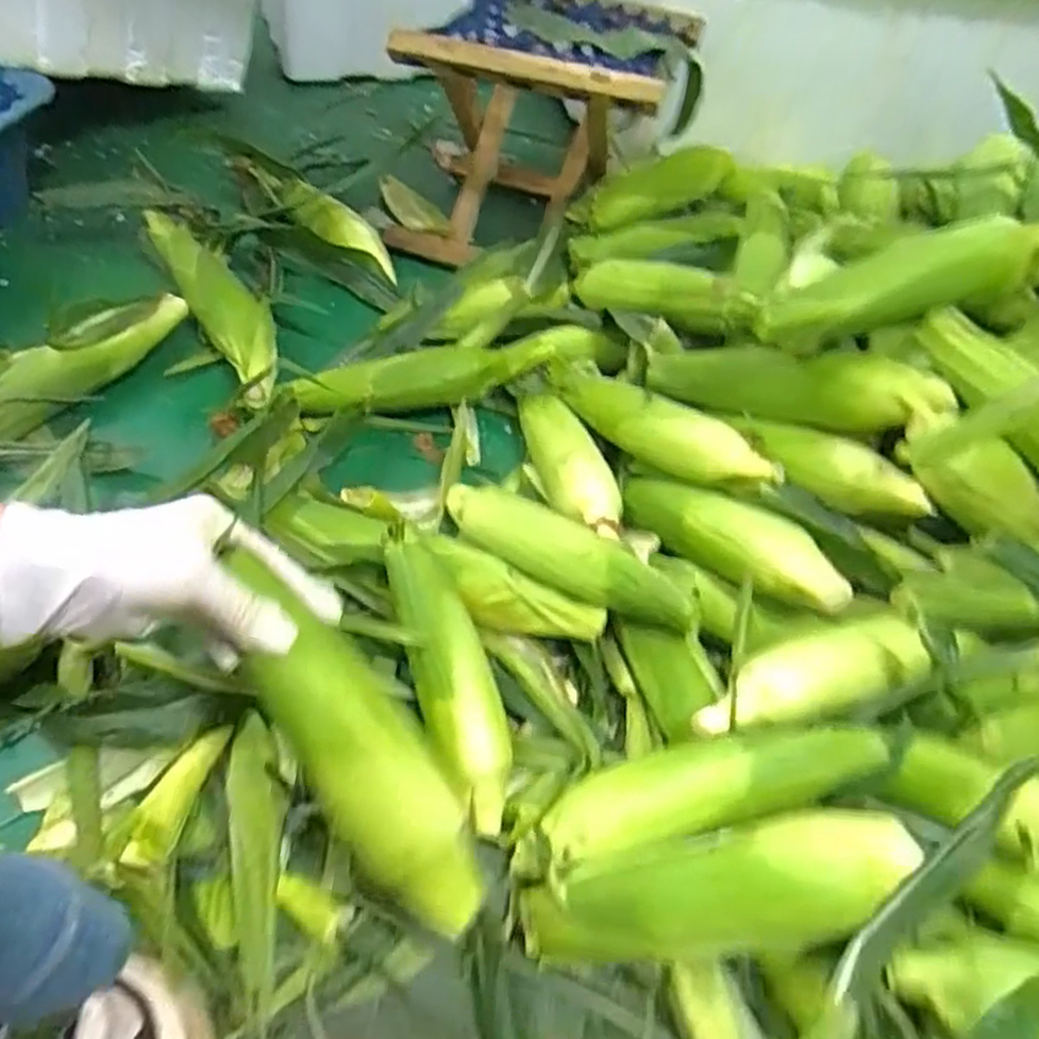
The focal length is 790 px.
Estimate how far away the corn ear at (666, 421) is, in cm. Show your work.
Endpoints: (557, 390), (782, 481)
Real size ~ 21.3 cm
Size in pixels = sqrt((782 - 557)**2 + (481 - 390)**2) = 243 px
Depth = focal length * real size / size in pixels = 790 * 21.3 / 243 = 69.2 cm
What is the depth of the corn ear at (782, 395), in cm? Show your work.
Endpoints: (645, 381), (957, 399)
Real size ~ 25.7 cm
Size in pixels = sqrt((957 - 645)**2 + (399 - 381)**2) = 313 px
Depth = focal length * real size / size in pixels = 790 * 25.7 / 313 = 64.9 cm
